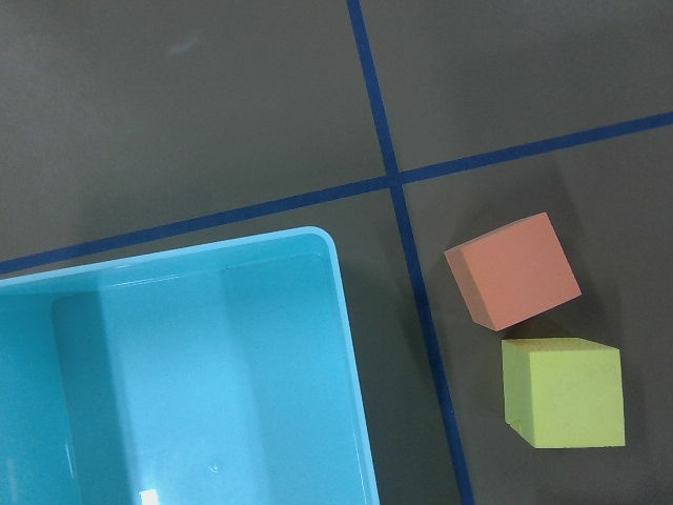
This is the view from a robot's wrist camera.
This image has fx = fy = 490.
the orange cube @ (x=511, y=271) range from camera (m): 0.327
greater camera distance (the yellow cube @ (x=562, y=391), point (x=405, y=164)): point (x=405, y=164)
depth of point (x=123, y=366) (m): 0.386
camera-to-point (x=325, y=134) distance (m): 0.389
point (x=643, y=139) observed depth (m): 0.384
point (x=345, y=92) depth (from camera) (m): 0.389
